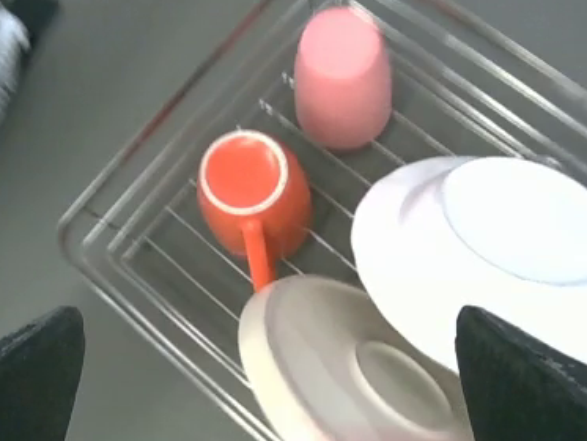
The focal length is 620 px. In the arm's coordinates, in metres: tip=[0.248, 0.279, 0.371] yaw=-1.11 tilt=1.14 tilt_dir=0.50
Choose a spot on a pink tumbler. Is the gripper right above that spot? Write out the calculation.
Pink tumbler: at (342, 63)
Spot straight below the gripper: (306, 364)
Gap right in the picture ≈ 0.024 m
Gap up in the picture ≈ 0.196 m
Picture right, in the arm's axes = (cos(yaw), sin(yaw)) = (cos(-1.11), sin(-1.11)) = (0.445, -0.896)
Picture up, in the arm's axes = (-sin(yaw), cos(yaw)) = (0.896, 0.445)
Move = gap right × picture right + gap up × picture up = 0.024 × (0.445, -0.896) + 0.196 × (0.896, 0.445) = (0.186, 0.066) m
New position = tip + move = (0.248, 0.279) + (0.186, 0.066) = (0.434, 0.345) m
Length of the move = √(0.186² + 0.066²) = 0.197 m
Lined up (within 0.02 m)? 0.197 ≥ 0.02, so no
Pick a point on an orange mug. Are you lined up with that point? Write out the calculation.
Orange mug: at (255, 199)
Spot straight below the gripper: (306, 364)
Gap right in the picture ≈ -0.033 m
Gap up in the picture ≈ 0.107 m
Picture right, in the arm's axes = (cos(yaw), sin(yaw)) = (cos(-1.11), sin(-1.11)) = (0.445, -0.896)
Picture up, in the arm's axes = (-sin(yaw), cos(yaw)) = (0.896, 0.445)
Move = gap right × picture right + gap up × picture up = -0.033 × (0.445, -0.896) + 0.107 × (0.896, 0.445) = (0.081, 0.077) m
New position = tip + move = (0.248, 0.279) + (0.081, 0.077) = (0.329, 0.356) m
Length of the move = √(0.081² + 0.077²) = 0.112 m
Lined up (within 0.02 m)? 0.112 ≥ 0.02, so no
